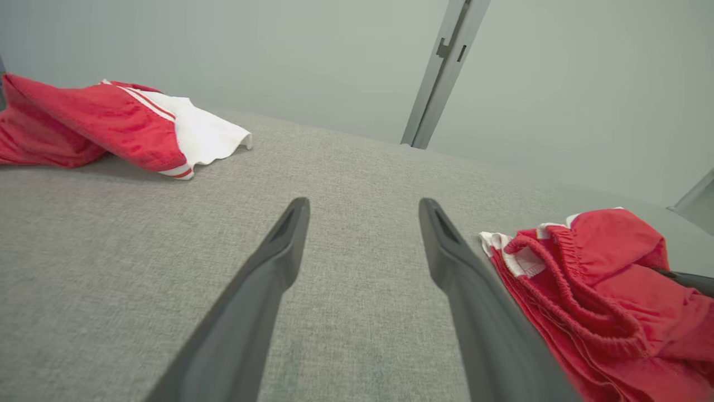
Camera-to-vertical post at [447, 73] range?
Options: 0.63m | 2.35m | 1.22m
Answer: 0.63m
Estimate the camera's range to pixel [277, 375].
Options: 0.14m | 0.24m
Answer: 0.14m
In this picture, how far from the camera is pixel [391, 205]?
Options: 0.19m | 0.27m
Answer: 0.27m
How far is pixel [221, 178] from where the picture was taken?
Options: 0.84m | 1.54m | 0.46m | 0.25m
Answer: 0.25m
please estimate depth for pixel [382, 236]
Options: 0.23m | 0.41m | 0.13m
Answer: 0.23m
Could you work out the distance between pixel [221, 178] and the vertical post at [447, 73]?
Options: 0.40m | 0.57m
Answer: 0.57m
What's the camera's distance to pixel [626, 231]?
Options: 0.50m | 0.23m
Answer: 0.23m
